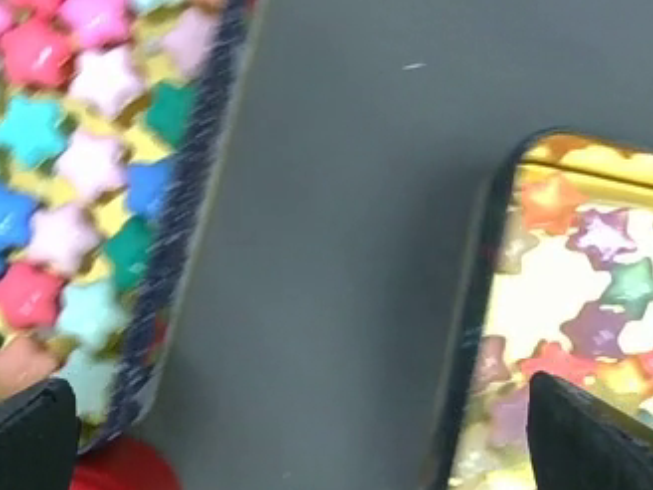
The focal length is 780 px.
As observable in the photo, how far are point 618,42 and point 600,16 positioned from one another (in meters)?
0.011

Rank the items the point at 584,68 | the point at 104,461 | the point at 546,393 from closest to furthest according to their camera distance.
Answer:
the point at 546,393 → the point at 104,461 → the point at 584,68

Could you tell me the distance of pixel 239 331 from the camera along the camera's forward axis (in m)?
0.265

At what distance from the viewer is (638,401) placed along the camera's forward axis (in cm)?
25.4

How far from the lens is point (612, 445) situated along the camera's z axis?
0.108m

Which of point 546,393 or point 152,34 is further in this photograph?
point 152,34

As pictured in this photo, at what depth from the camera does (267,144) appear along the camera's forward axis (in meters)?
0.270

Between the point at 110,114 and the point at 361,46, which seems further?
the point at 361,46

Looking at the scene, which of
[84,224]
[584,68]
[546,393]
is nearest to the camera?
[546,393]

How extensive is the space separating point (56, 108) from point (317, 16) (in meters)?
0.094

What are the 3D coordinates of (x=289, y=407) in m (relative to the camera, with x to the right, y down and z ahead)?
(-0.013, 0.056, 0.263)

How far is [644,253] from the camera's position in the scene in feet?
0.849

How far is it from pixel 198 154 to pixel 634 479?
16.0cm

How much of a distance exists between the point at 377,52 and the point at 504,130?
5.1 centimetres

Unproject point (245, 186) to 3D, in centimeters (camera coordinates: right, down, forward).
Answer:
(-2.8, -2.0, 26.9)

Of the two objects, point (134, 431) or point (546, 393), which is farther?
point (134, 431)

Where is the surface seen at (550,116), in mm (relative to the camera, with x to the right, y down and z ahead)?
(76, -43, 271)

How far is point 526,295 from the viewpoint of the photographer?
0.848 feet

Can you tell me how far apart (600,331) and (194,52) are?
16.0 cm

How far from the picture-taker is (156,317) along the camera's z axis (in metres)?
0.228

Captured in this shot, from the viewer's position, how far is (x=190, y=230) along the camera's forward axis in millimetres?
249

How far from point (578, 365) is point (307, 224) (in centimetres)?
10.1

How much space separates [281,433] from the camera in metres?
0.263
